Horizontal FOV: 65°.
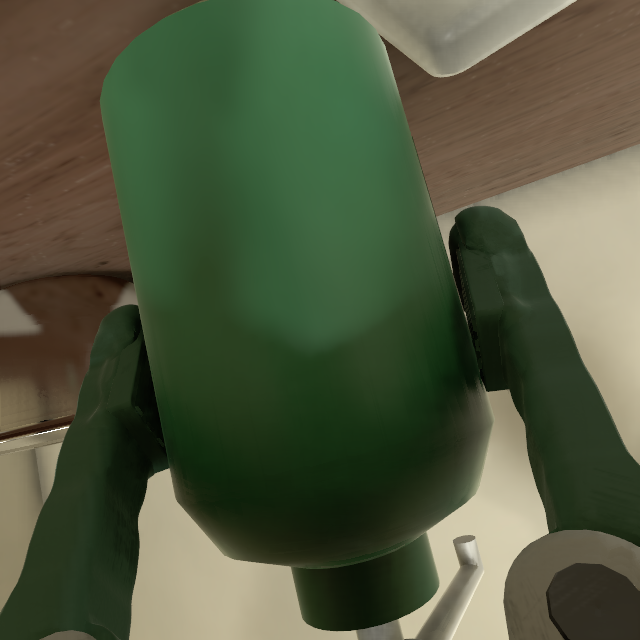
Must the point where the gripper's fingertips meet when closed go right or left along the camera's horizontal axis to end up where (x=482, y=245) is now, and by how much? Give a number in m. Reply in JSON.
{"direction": "right", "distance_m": 0.040}

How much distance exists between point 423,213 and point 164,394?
64mm

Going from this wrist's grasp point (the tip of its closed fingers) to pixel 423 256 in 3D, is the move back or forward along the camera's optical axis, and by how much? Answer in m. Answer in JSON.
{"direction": "back", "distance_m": 0.038}

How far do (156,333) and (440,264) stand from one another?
0.059 metres

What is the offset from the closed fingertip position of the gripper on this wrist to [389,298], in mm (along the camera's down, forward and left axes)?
(0, -47, -16)

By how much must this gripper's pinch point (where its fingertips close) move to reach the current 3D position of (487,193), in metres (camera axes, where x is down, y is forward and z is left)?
(-0.112, 0.318, -0.157)

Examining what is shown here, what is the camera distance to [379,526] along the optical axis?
8.5 centimetres

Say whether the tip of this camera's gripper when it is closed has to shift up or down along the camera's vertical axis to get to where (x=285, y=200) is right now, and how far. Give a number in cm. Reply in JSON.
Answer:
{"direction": "up", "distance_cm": 1.7}

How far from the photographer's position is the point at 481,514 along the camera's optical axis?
471 millimetres

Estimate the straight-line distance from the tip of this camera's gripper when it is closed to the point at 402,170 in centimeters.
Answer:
4.8

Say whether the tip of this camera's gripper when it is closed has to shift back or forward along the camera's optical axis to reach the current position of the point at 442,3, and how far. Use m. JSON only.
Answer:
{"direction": "forward", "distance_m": 0.064}

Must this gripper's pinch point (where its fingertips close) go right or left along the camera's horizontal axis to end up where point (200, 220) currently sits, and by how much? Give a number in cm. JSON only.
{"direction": "left", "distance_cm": 1.8}

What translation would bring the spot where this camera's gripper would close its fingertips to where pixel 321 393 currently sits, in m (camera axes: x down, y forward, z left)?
(0.016, -0.053, -0.004)

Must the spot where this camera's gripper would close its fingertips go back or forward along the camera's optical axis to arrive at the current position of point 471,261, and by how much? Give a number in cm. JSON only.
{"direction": "back", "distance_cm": 2.6}

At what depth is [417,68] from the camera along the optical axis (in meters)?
0.243

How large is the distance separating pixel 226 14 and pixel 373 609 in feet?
0.387

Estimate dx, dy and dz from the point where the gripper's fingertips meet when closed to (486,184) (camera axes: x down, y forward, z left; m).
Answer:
(-0.113, 0.294, -0.148)

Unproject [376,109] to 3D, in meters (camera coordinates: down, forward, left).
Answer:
(-0.043, 0.101, -0.012)

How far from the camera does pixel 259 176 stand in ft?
0.292

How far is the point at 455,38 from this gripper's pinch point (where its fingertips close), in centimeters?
15.5
